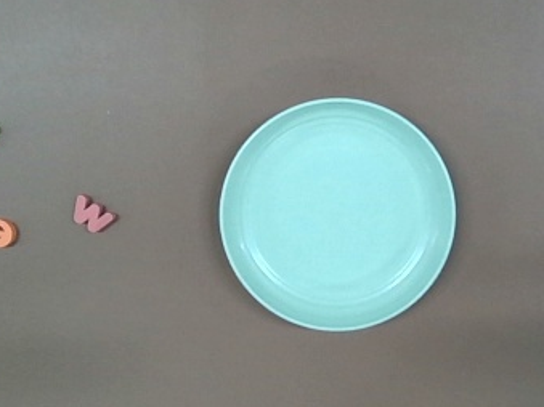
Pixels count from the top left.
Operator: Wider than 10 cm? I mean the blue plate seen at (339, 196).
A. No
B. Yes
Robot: B. Yes
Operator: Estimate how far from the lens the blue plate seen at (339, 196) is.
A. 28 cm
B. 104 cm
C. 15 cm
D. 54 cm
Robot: D. 54 cm
